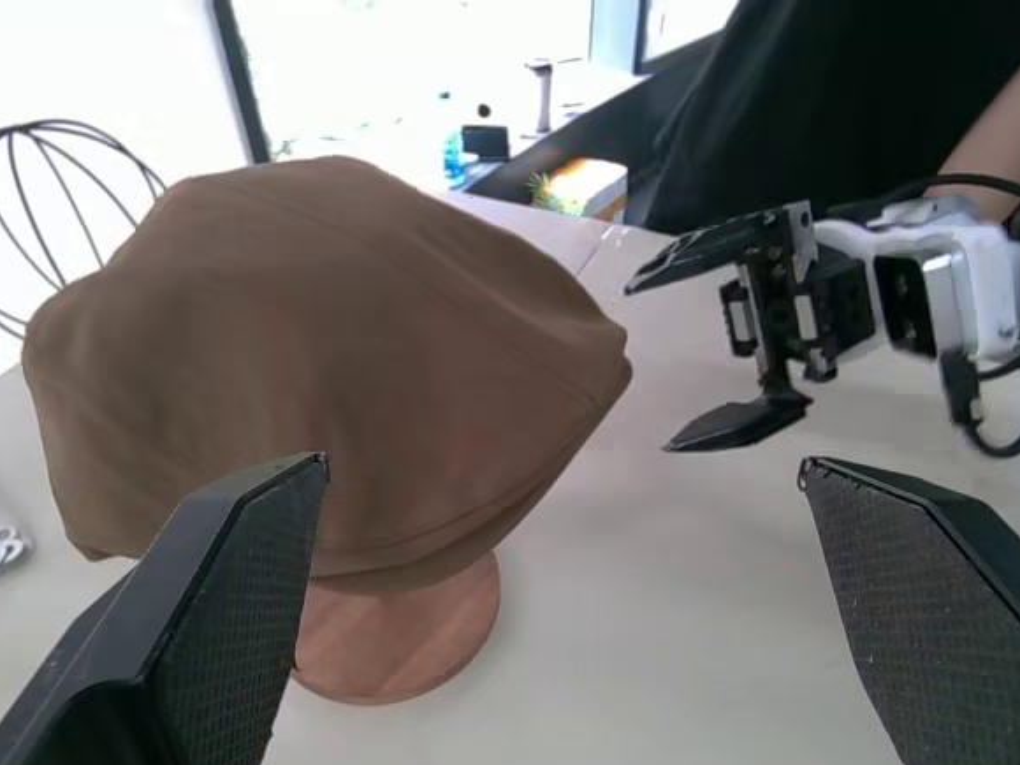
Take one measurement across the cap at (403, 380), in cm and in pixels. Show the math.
Real span ≈ 21.8 cm
Edges: (29, 333), (608, 407)
Span in pixels = √((608 - 29)² + (407 - 333)²) = 584 px
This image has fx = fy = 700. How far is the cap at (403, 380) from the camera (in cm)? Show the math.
Distance from the camera = focal length · real span / span in pixels = 700 · 21.8 / 584 = 26.1 cm
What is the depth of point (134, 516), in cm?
25.5
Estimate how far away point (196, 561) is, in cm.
6.7
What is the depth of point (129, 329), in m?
0.239
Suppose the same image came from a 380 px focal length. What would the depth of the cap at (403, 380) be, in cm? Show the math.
Distance from the camera = focal length · real span / span in pixels = 380 · 21.8 / 584 = 14.2 cm
